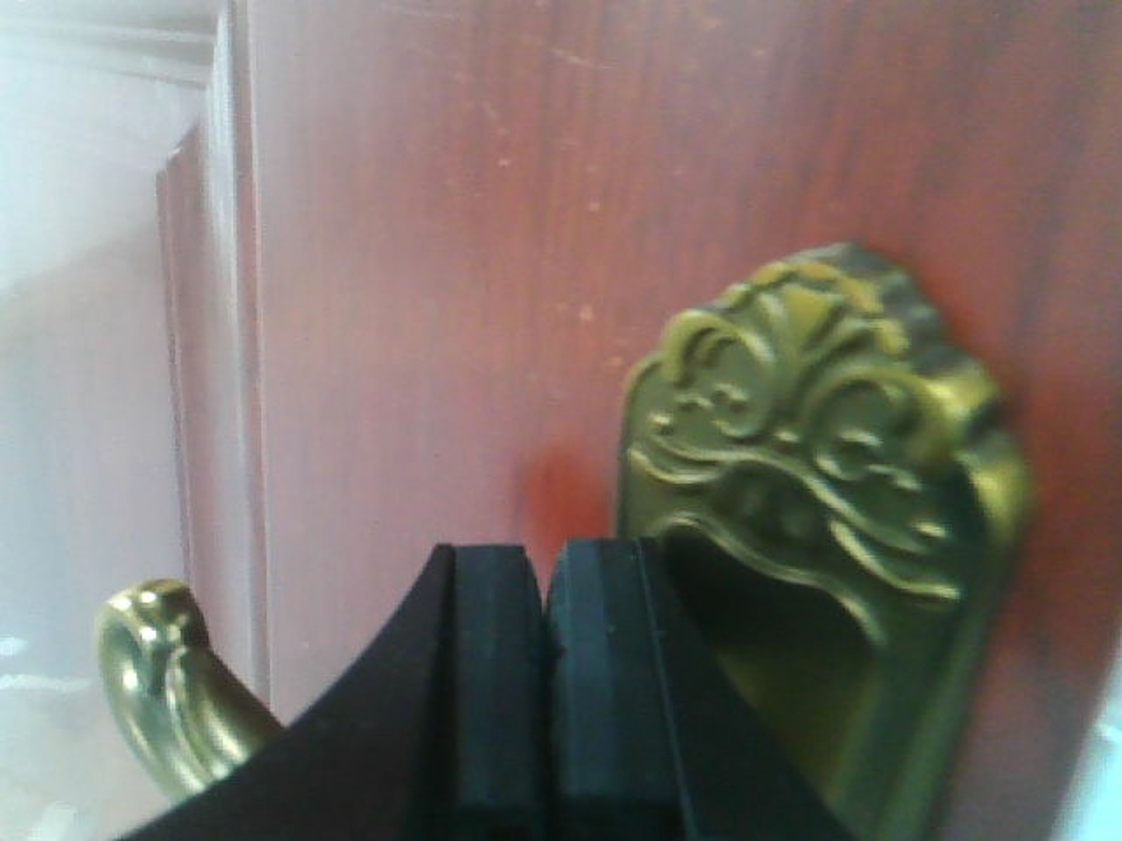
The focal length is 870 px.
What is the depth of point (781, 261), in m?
0.113
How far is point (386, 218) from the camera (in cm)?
17.0
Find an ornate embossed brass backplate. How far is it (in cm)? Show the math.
Position in the image: (819, 465)
Opposite edges: (694, 311), (972, 672)
Size in the image = √((972 − 694)² + (672 − 311)²) = 456 px
True size ≈ 5.5 cm
Distance from the camera = focal length × true size ÷ size in the image = 870 × 5.5 ÷ 456 = 10.5 cm
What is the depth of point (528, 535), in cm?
16.1
